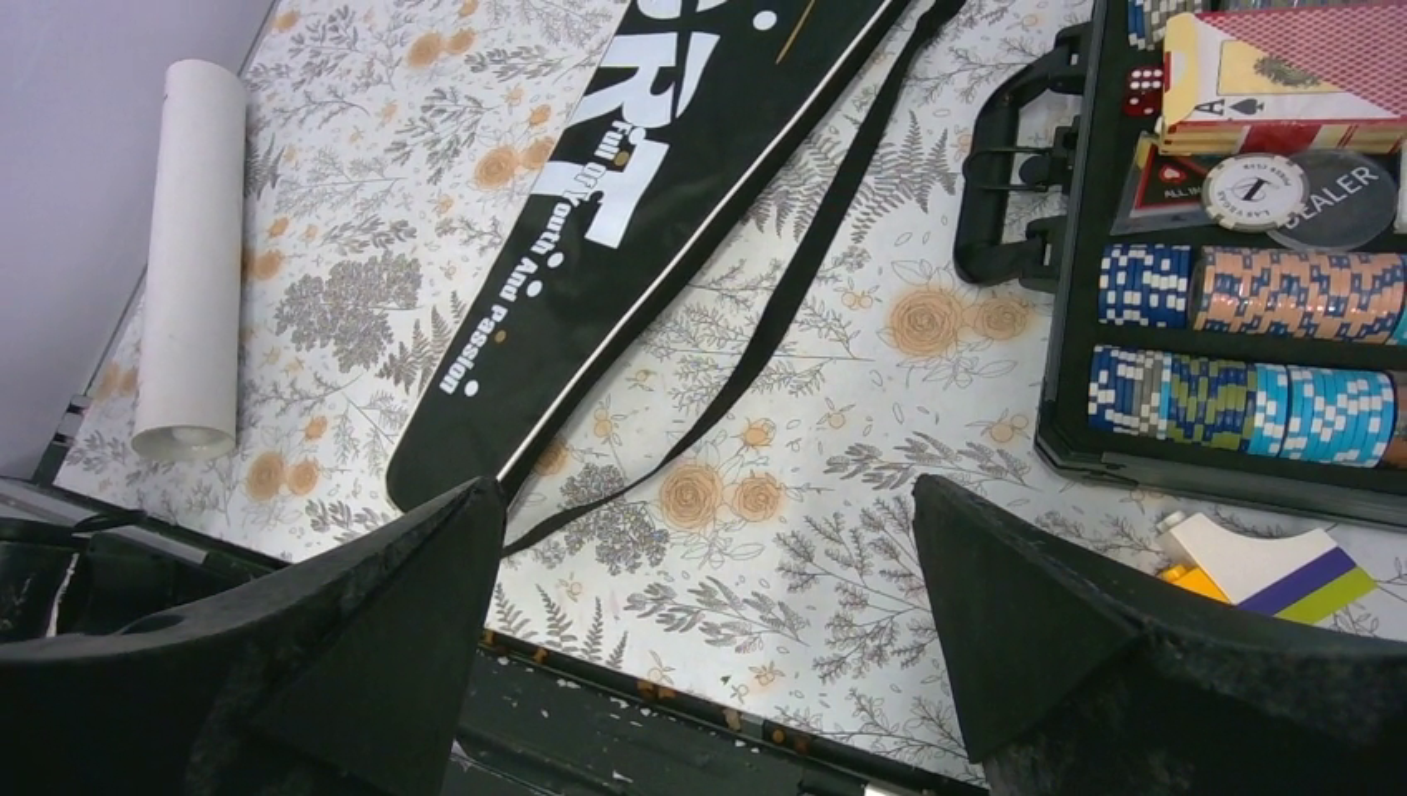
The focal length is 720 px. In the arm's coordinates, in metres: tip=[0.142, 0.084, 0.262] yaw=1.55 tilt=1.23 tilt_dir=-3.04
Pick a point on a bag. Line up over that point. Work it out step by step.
Bag: pixel (628, 249)
Spot straight below the gripper: (875, 593)
Error right in the image: about -0.137 m
Error up in the image: about 0.216 m
Image right, in the arm's axes = (cos(yaw), sin(yaw)) = (cos(1.55), sin(1.55)) = (0.021, 1.000)
Image up, in the arm's axes = (-sin(yaw), cos(yaw)) = (-1.000, 0.021)
Move = error right * image right + error up * image up = -0.137 * (0.021, 1.000) + 0.216 * (-1.000, 0.021) = (-0.219, -0.132) m
Target = tip + move = (0.142, 0.084) + (-0.219, -0.132) = (-0.077, -0.048) m
Length of the move = sqrt((-0.219)^2 + (-0.132)^2) = 0.256 m
Lined up before the move (within 0.02 m)? 0.256 >= 0.02, so no
